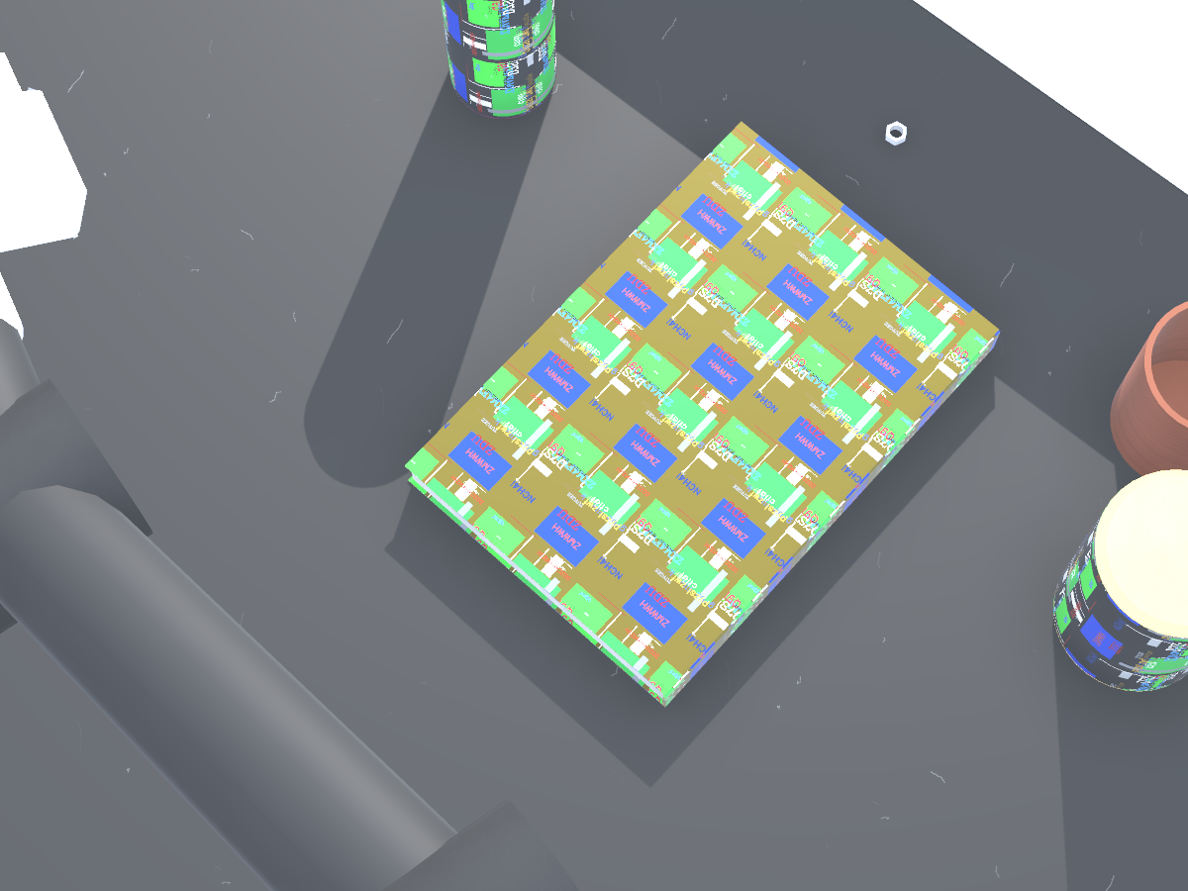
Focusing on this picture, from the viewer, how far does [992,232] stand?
1209mm

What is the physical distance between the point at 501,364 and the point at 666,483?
106 millimetres

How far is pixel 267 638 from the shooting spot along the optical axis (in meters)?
1.145

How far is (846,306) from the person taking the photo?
117.2cm

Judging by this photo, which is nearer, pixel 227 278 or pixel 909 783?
pixel 909 783

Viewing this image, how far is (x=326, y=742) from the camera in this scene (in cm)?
76.6

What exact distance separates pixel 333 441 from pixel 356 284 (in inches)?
3.18

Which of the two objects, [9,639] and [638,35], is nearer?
[9,639]

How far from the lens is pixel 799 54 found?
1239mm

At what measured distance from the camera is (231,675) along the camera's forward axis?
2.593 feet

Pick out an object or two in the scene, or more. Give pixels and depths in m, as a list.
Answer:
- book (702,411): 1.155 m

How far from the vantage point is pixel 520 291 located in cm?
119.9

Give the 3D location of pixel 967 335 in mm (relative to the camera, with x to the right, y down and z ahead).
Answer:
(177, -52, 1167)

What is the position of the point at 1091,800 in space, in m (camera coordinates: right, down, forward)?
(0.226, 0.161, 1.120)

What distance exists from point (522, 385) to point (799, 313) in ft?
0.446

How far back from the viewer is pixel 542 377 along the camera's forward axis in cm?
116.1

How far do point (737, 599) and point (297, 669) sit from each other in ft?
0.673
